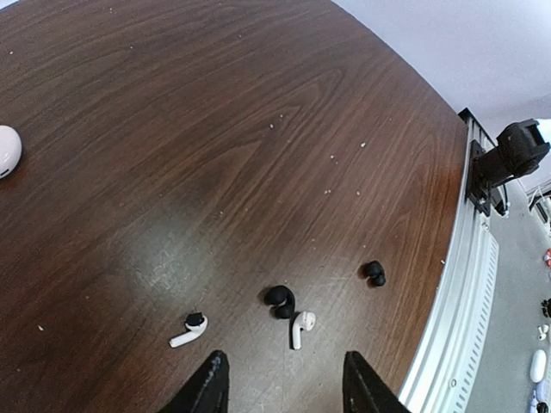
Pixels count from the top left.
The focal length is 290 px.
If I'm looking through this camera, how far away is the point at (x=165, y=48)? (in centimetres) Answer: about 28.1 centimetres
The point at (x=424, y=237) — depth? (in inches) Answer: about 13.2 inches
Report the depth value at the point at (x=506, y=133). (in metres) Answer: about 0.388 metres
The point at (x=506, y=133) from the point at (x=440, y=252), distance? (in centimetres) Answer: about 26.8 centimetres
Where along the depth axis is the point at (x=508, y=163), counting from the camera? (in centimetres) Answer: about 40.1 centimetres
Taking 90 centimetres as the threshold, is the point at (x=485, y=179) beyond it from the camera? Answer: no
